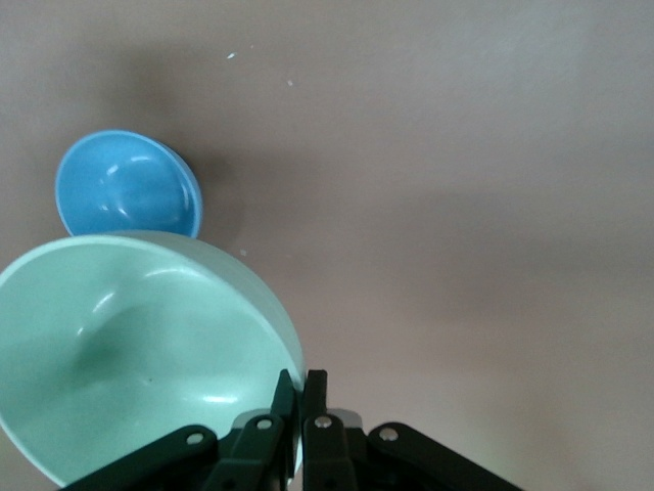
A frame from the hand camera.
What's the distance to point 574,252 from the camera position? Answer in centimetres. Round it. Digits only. 40
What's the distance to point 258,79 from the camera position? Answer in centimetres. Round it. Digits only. 37
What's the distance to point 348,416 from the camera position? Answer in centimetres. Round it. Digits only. 13
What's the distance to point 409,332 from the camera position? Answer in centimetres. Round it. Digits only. 44
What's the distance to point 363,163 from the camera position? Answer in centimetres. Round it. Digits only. 39
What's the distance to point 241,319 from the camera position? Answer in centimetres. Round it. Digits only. 19
